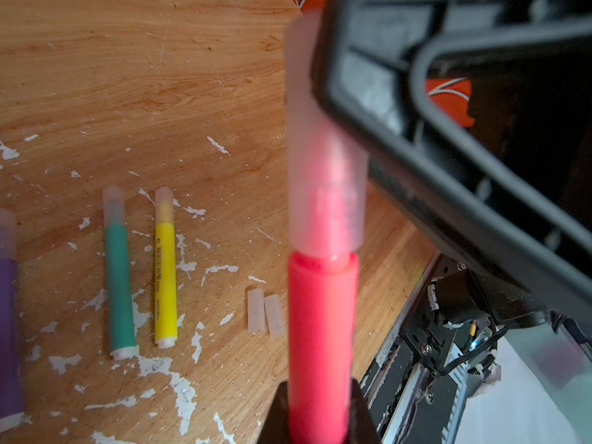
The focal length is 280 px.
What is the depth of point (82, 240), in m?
0.226
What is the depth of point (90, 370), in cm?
19.7
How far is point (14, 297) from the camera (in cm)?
18.6
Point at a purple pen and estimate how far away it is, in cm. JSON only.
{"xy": [2, 332], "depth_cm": 17.6}
